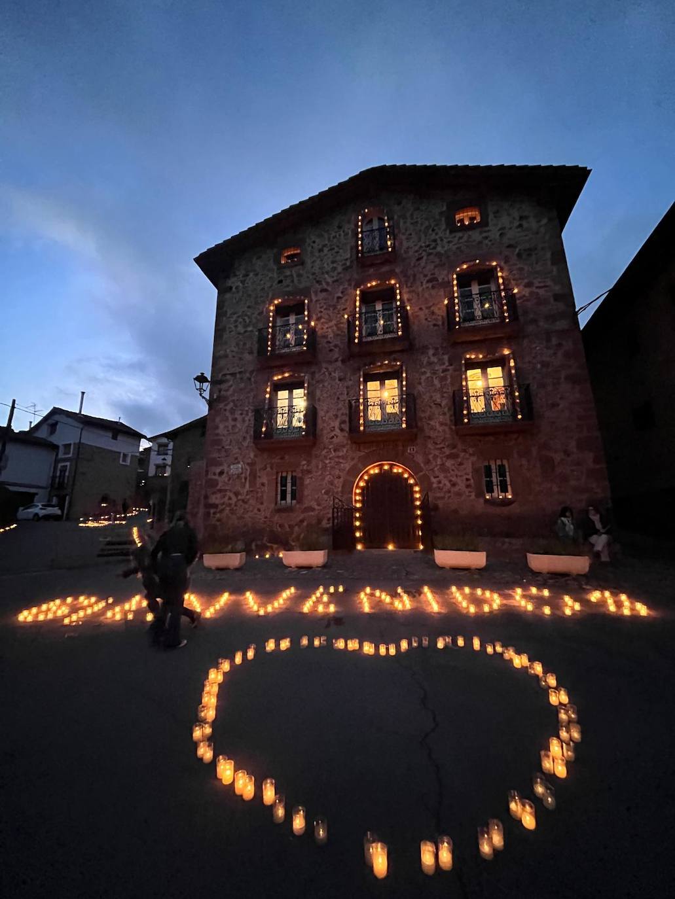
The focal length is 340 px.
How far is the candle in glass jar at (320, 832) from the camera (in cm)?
167.4
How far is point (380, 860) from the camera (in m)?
1.51
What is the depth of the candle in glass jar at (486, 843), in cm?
159.0
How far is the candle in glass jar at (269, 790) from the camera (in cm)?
193.4
